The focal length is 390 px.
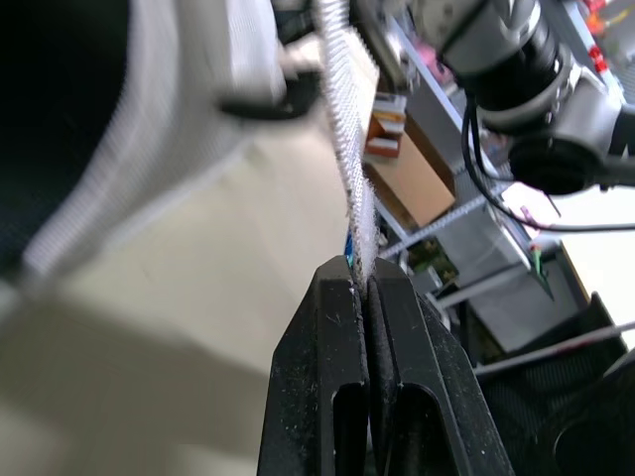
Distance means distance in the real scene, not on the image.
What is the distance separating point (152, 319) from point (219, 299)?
0.108 ft

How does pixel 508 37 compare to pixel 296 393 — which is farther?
pixel 508 37

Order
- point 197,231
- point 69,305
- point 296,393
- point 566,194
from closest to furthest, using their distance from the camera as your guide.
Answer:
point 296,393
point 69,305
point 197,231
point 566,194

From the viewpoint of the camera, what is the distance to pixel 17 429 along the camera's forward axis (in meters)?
0.091

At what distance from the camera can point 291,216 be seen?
241mm

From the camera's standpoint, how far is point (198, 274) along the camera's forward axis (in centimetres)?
15.9

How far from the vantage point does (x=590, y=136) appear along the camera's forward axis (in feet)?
0.822

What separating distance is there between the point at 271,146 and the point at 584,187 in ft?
0.715

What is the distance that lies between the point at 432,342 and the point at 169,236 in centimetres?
12.0

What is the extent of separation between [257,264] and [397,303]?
0.129 meters

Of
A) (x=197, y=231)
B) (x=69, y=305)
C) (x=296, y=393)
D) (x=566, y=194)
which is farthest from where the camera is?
(x=566, y=194)

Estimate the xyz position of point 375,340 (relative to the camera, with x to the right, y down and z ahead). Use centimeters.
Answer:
(1.0, 1.8, 6.8)

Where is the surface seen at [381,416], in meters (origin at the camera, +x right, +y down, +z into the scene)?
(0.010, 0.028, 0.062)

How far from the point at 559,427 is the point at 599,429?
0.062 feet

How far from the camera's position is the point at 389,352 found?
64 mm

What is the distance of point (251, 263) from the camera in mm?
190

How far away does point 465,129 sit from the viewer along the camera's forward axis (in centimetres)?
27.4

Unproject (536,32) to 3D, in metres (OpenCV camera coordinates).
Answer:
(0.123, -0.118, 0.219)

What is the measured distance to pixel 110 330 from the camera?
0.119 metres

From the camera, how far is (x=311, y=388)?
60 mm

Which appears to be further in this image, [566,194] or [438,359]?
[566,194]

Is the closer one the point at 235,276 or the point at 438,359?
the point at 438,359
